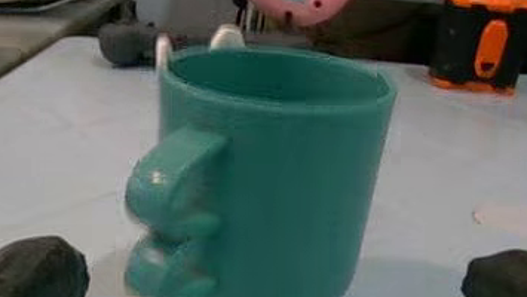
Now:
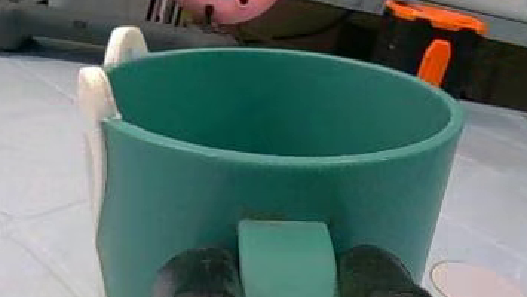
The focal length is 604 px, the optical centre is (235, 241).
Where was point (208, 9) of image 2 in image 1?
[287, 15]
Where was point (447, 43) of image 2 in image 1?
[503, 24]
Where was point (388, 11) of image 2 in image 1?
[447, 0]
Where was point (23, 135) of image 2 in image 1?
[147, 125]
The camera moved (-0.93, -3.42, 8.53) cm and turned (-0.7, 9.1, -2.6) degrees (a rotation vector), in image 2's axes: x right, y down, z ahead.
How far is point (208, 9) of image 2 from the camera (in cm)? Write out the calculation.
Same point in image 1: (287, 15)
Lens distortion: small
Corrected for the turn = (287, 15) rotated by (0.7, -9.1, 2.6) degrees = (201, 8)
Shift in x = 201 - 208 = -7 px, too small to triangulate
Depth by eye: about 52.4 cm
